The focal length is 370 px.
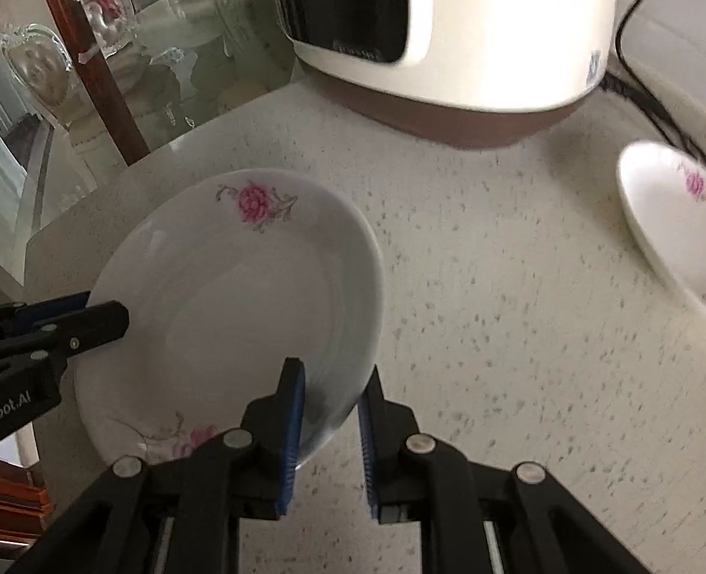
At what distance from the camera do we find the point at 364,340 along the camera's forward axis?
10.7cm

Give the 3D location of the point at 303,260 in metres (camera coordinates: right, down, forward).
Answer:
(-0.020, -0.011, 0.146)

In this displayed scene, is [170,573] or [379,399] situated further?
[379,399]

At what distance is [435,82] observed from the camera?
158 mm

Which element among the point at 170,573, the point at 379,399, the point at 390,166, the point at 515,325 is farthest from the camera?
the point at 390,166

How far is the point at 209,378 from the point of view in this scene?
0.136 meters

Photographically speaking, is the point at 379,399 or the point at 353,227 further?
the point at 353,227

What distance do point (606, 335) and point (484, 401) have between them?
0.204 ft

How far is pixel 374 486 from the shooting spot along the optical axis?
0.067 metres

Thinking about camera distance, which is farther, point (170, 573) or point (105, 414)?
point (105, 414)

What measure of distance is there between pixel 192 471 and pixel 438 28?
18.5 cm

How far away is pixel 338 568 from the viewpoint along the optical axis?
91 mm

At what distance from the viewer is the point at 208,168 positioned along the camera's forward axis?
7.82 inches

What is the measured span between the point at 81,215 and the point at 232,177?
135mm

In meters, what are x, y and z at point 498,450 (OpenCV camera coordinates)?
(0.049, 0.054, 0.106)

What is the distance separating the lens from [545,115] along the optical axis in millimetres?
176

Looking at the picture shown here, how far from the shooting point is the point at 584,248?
0.147 m

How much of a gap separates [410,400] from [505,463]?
0.132ft

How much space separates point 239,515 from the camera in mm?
59

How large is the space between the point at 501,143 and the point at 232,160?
6.31 inches

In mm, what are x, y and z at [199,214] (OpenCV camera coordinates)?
(-71, -34, 157)

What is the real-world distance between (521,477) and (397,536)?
0.055 meters

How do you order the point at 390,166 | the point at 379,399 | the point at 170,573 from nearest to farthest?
the point at 170,573, the point at 379,399, the point at 390,166
